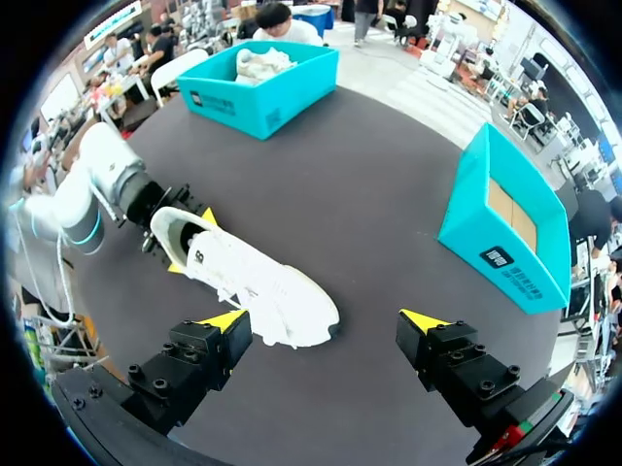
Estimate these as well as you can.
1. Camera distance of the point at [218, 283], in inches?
8.5 in.
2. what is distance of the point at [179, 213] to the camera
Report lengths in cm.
22.5 cm.
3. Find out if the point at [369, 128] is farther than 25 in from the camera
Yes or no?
No.
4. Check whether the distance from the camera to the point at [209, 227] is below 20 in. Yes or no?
Yes.
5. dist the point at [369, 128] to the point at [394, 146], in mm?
74 mm.
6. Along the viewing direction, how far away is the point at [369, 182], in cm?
37.5 cm.
